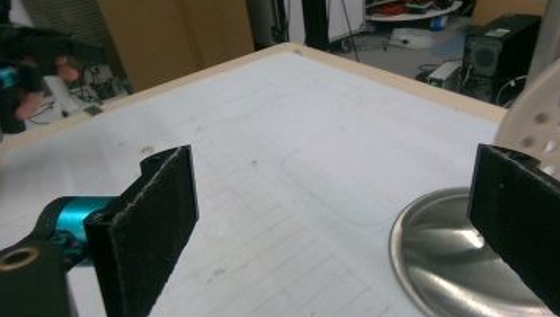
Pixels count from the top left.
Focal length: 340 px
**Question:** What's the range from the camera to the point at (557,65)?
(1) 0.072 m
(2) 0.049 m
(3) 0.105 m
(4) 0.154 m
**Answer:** 4

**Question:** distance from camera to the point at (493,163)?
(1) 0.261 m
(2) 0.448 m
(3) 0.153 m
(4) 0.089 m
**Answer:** 4

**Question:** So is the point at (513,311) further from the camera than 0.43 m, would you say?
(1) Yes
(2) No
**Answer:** 2

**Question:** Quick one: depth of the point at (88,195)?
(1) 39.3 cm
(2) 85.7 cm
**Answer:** 1

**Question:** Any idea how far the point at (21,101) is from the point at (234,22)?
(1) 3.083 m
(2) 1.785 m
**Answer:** 2

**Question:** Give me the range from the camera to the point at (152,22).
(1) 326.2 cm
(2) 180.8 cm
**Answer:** 2

